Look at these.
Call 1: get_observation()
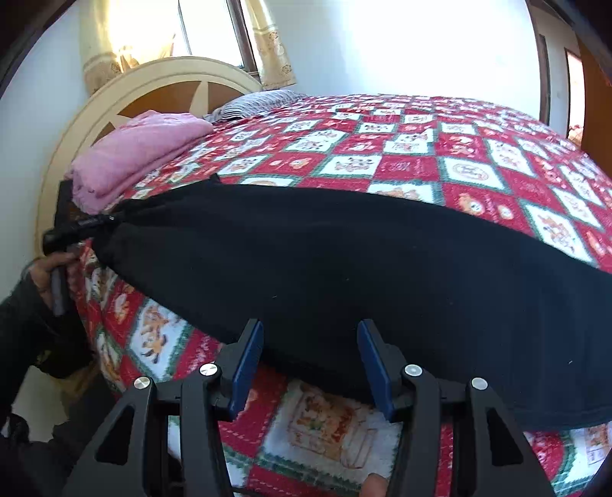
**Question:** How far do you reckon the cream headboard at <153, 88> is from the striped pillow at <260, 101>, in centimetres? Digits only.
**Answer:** 62.1

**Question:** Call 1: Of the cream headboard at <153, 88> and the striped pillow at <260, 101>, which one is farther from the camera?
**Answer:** striped pillow

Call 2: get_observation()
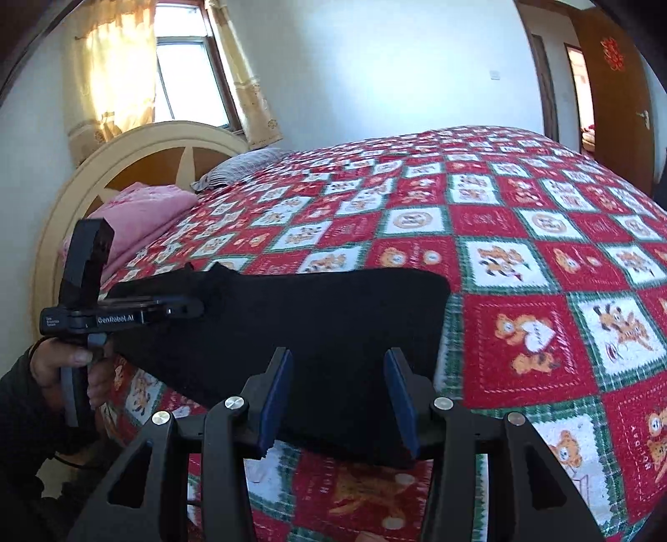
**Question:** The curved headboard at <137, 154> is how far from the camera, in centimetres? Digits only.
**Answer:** 90.3

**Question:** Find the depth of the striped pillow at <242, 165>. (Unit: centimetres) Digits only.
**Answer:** 124.3

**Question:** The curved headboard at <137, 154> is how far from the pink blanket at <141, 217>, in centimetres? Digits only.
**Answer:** 60.4

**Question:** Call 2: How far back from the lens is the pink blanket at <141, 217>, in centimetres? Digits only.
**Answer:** 68.4

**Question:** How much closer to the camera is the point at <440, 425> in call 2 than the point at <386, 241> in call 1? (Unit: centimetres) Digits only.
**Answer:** 8.7

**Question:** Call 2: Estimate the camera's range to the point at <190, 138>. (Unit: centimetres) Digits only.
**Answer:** 119.1

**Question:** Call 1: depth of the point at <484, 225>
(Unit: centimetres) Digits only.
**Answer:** 14.6

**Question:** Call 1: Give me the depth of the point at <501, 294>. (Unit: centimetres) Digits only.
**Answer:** 11.1

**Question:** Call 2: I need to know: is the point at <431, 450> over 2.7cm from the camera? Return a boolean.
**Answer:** True

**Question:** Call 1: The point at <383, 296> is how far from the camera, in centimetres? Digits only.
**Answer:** 13.3

